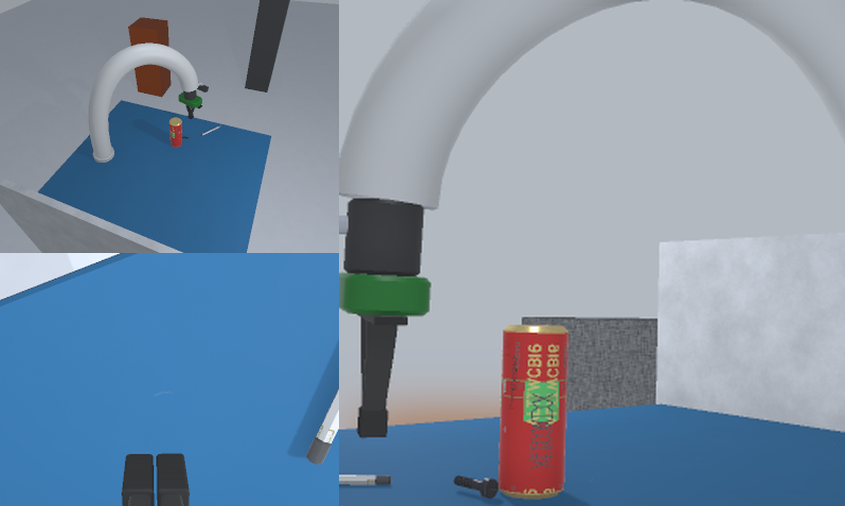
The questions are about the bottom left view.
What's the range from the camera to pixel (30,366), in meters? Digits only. 0.166
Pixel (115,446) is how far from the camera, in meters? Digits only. 0.183
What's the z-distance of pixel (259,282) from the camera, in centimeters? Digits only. 16.3
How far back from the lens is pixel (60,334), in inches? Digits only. 6.4
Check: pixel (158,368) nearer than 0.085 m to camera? no
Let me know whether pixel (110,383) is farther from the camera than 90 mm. yes
